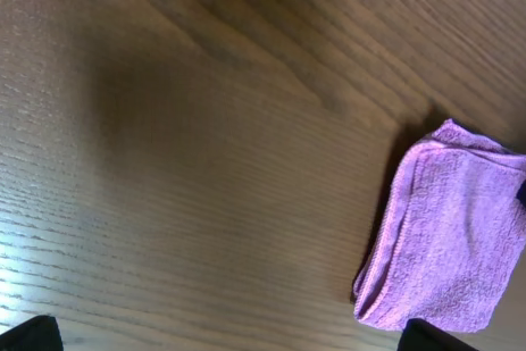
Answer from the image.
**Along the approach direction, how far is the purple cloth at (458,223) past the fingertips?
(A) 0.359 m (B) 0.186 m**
B

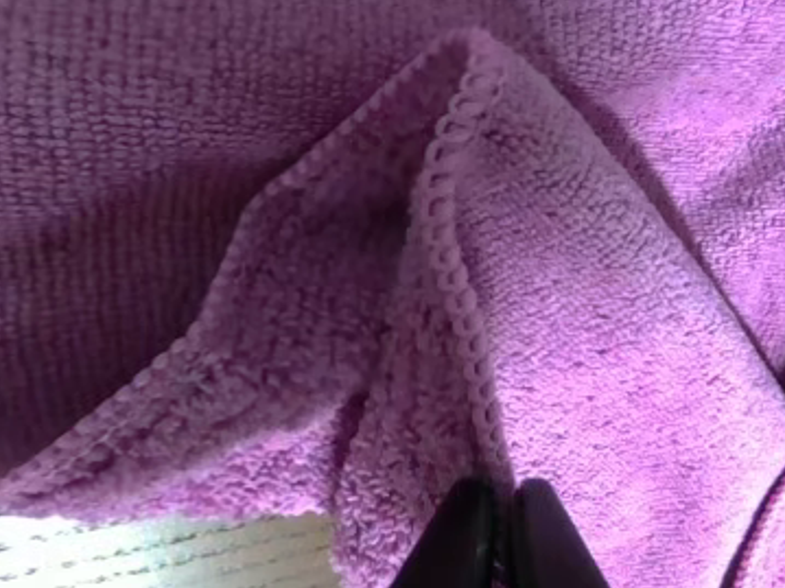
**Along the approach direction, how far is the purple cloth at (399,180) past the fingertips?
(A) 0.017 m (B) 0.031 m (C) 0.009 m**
B

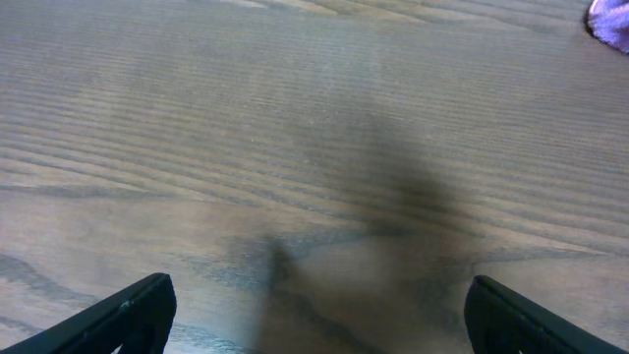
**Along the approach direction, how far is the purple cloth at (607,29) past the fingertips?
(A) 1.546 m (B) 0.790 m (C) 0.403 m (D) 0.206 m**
D

